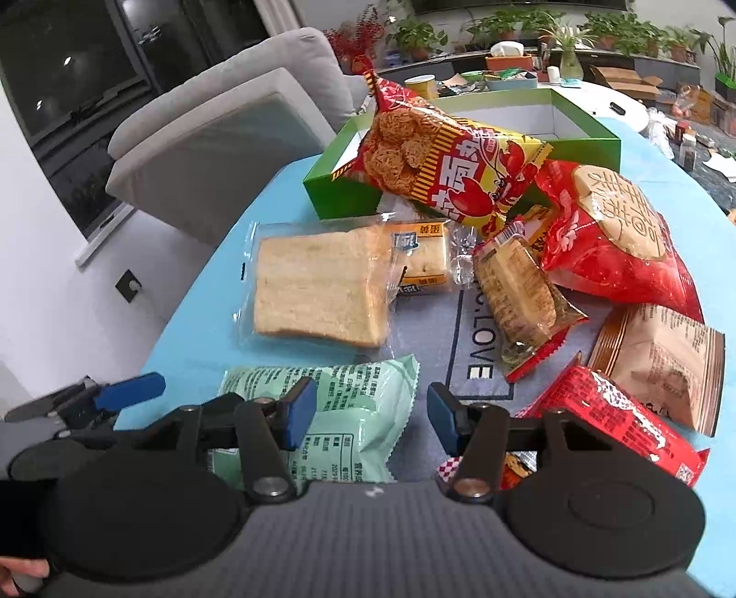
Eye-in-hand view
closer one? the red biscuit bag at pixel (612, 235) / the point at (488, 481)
the point at (488, 481)

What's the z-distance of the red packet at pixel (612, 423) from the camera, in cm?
11.4 cm

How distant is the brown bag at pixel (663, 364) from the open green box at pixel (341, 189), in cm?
26.8 cm

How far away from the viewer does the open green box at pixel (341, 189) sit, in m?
0.282 m

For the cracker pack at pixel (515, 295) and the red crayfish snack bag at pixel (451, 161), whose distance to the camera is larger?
the red crayfish snack bag

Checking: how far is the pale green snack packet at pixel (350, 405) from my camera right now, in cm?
12.8 cm

